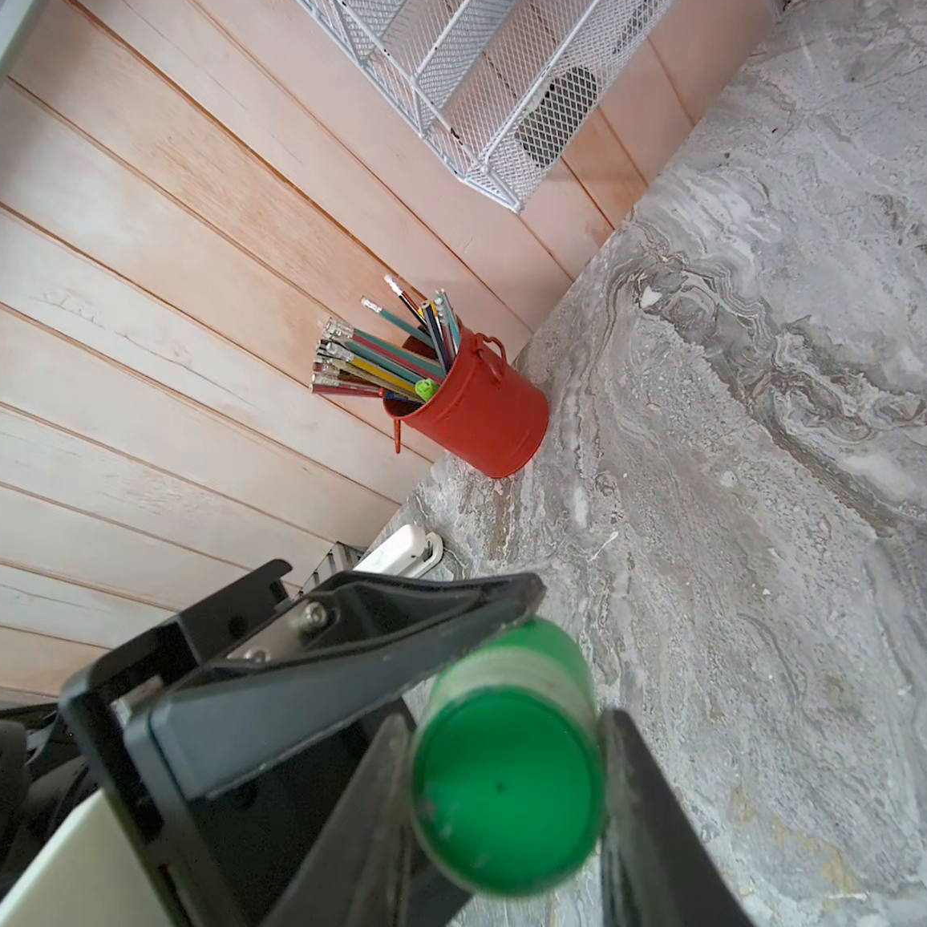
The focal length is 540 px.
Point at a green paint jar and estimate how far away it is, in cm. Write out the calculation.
Pixel: (508, 791)
Opposite edges: (414, 758), (603, 758)
Apparent size = 603 - 414 = 189 px
True size ≈ 2.8 cm
Depth = focal length * true size / apparent size = 540 * 2.8 / 189 = 8.0 cm
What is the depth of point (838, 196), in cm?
37.8
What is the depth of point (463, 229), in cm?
54.2
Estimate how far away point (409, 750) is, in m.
0.083
